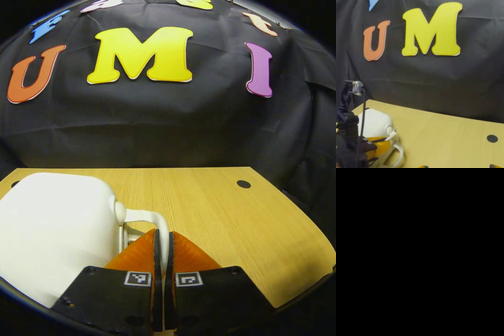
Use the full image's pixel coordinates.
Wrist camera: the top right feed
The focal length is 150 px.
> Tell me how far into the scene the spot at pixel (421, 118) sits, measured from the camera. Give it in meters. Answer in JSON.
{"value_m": 0.775}
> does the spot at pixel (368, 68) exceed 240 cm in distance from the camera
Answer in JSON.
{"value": false}
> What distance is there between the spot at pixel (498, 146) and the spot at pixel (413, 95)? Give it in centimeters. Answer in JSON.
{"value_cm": 60.0}
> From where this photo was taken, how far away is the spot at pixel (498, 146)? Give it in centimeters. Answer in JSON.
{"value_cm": 46.0}
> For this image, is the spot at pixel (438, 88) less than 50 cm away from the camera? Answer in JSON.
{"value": false}
